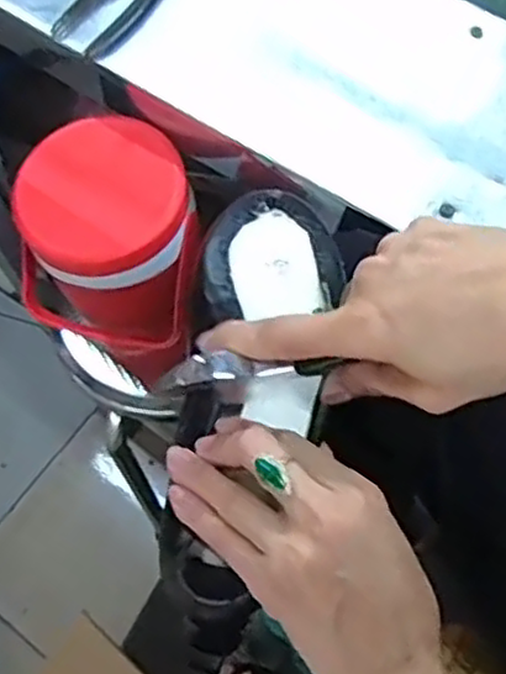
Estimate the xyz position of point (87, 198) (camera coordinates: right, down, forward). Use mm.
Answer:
(-134, -113, 633)

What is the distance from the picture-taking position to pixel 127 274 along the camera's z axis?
2.114 ft

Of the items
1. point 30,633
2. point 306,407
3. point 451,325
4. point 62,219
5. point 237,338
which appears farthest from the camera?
point 30,633

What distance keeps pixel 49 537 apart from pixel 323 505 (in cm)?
104.1

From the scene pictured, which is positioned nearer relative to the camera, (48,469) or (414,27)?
(414,27)

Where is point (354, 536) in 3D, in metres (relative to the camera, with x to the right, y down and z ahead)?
(0.041, 0.079, 0.315)

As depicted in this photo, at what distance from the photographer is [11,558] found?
4.131ft

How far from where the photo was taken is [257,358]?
34.4cm

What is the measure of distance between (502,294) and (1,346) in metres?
1.237

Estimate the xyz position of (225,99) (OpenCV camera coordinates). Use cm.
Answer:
(-2.2, -19.3, 62.4)

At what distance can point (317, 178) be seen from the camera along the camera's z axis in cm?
59.2

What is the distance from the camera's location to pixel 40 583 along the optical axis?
1249mm

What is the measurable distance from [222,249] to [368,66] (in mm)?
279

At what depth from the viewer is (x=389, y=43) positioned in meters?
0.634

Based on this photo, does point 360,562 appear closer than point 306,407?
Yes

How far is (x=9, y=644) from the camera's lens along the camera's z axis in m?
1.209

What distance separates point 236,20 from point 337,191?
18.9cm

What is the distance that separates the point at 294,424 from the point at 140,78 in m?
0.379

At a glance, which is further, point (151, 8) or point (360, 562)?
point (151, 8)

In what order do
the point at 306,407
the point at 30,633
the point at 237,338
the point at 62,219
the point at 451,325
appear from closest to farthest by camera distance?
the point at 451,325 < the point at 237,338 < the point at 306,407 < the point at 62,219 < the point at 30,633

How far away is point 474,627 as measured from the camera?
56.0 cm

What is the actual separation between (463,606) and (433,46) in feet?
1.453

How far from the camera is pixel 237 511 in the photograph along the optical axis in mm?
346
